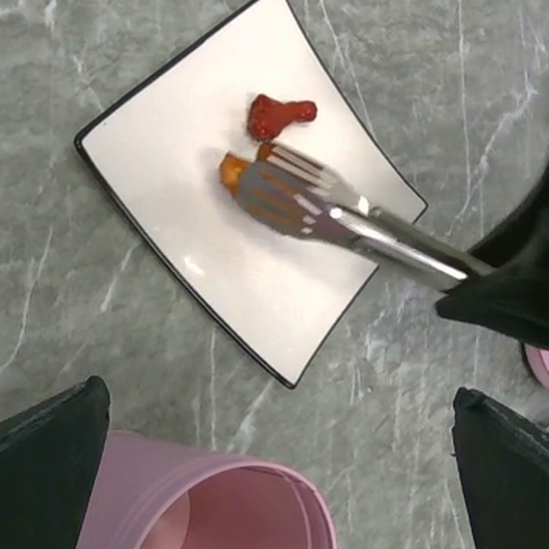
the white square plate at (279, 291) depth along approach from fingertips (mm): 217
